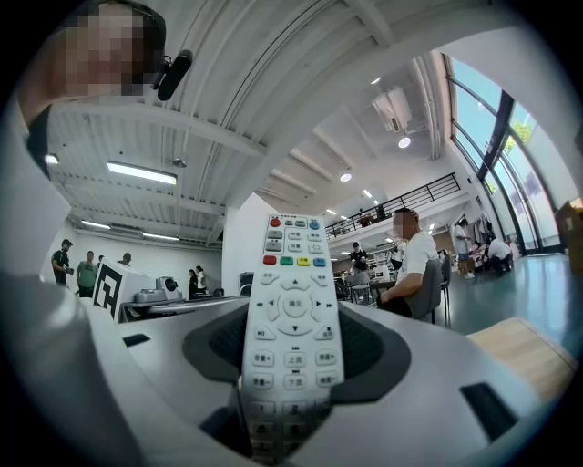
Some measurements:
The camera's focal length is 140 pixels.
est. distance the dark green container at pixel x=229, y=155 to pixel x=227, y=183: not in this picture
viewer distance to the white push-button remote control at pixel x=292, y=310: 0.08 m
